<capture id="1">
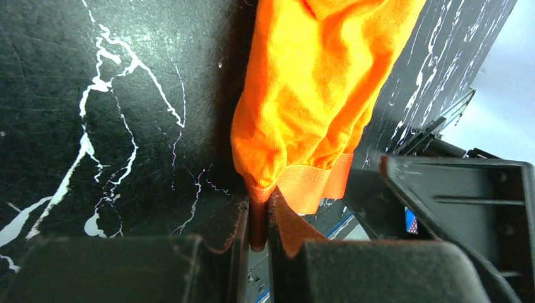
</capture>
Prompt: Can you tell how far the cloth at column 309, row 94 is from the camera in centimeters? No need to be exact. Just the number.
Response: 11

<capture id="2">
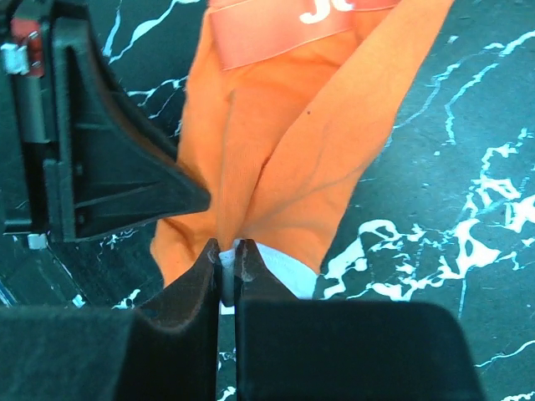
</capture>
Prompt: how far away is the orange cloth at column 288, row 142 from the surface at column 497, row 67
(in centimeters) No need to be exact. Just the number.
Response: 11

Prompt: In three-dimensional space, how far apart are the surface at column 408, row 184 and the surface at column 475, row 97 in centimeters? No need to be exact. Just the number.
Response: 6

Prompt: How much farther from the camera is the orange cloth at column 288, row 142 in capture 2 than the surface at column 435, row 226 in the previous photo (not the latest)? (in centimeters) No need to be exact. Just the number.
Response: 4

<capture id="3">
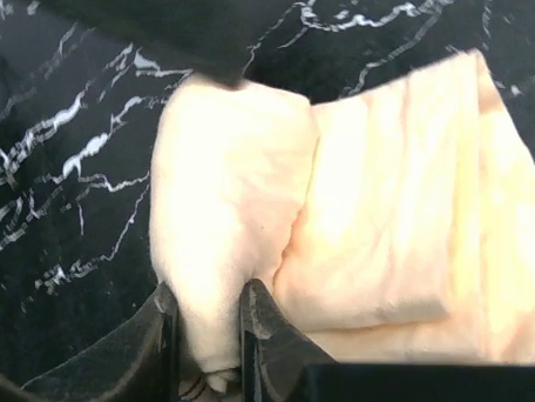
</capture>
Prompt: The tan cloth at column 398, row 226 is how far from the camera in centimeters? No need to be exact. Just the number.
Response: 13

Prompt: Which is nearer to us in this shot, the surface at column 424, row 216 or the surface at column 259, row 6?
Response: surface at column 424, row 216

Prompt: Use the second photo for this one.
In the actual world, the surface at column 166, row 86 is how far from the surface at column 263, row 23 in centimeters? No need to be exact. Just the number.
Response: 8

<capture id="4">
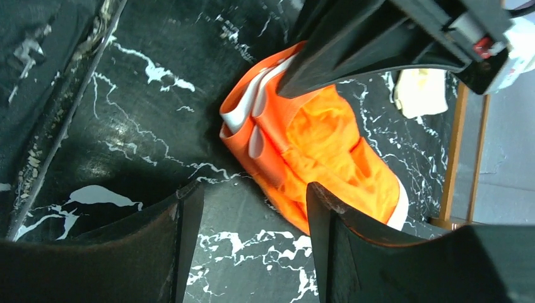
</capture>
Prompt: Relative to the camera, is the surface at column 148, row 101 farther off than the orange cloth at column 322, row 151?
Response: no

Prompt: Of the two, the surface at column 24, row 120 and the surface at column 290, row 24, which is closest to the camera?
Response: surface at column 24, row 120

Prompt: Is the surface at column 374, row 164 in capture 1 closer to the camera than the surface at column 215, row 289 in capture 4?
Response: no

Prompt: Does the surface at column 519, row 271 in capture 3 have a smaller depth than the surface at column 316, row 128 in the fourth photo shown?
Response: yes

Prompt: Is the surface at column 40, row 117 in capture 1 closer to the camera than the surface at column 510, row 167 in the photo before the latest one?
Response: yes

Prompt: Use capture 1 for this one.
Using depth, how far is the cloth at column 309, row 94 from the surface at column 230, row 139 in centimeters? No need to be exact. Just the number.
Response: 4

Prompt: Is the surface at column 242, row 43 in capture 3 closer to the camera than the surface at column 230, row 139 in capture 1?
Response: no

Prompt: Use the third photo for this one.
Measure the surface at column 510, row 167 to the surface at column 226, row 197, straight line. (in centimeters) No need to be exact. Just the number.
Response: 7

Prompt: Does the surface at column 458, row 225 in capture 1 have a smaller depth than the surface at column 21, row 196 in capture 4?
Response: no

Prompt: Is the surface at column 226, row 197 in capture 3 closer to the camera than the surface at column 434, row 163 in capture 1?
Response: yes

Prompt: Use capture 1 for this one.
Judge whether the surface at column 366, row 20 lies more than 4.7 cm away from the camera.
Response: yes

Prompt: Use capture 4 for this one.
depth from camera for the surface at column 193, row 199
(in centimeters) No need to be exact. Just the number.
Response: 13

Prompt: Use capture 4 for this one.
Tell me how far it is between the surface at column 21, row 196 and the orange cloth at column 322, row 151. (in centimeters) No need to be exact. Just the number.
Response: 16

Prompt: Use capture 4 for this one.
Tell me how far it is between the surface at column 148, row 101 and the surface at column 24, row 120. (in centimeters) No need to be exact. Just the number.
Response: 5

